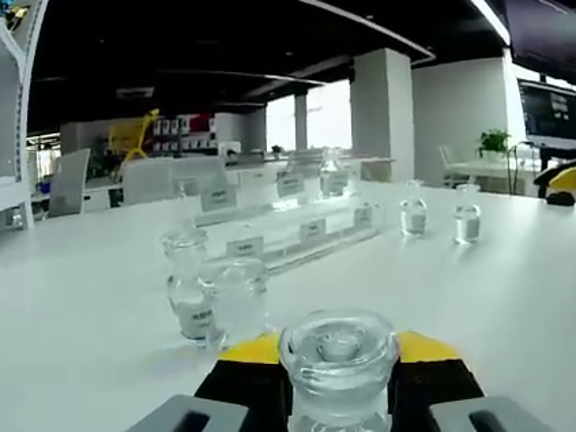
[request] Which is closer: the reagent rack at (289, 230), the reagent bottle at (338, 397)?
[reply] The reagent bottle.
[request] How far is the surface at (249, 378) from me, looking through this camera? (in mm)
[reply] 75 millimetres.
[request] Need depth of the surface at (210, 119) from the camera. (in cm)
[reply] 573.8 centimetres.
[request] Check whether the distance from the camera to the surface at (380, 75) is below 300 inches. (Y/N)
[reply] Y.
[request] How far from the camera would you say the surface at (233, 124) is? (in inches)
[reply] 227.9 inches.
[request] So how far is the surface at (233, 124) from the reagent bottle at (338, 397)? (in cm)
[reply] 615.1 centimetres.
